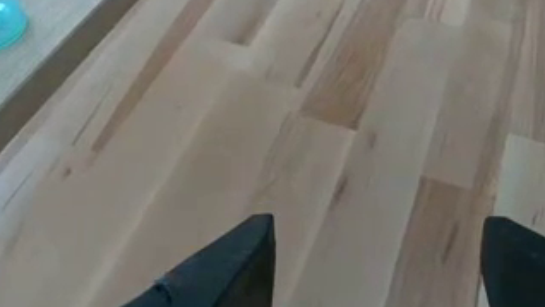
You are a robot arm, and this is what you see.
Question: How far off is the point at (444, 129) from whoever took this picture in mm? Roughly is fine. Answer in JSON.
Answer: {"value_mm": 330}

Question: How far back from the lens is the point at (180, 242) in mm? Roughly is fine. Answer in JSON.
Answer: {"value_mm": 295}

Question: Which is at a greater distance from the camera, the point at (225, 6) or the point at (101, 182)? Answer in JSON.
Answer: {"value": "point at (225, 6)"}

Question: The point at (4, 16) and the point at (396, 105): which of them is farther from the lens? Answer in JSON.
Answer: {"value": "point at (396, 105)"}

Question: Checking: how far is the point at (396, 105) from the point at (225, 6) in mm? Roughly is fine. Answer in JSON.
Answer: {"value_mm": 149}

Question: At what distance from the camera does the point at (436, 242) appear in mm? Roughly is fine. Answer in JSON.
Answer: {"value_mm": 286}

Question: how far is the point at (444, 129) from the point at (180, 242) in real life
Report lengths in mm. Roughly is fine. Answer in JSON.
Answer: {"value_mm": 167}

